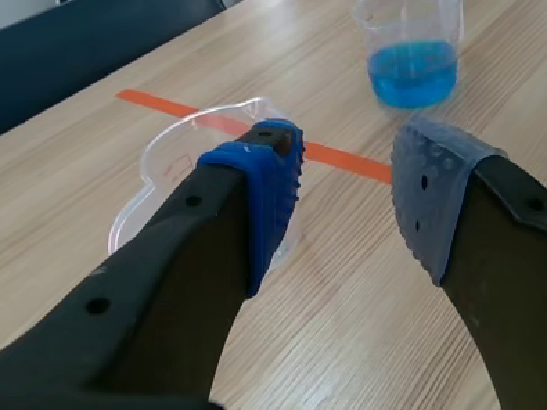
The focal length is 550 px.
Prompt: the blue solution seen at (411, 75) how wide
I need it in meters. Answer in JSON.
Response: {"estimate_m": 0.075}

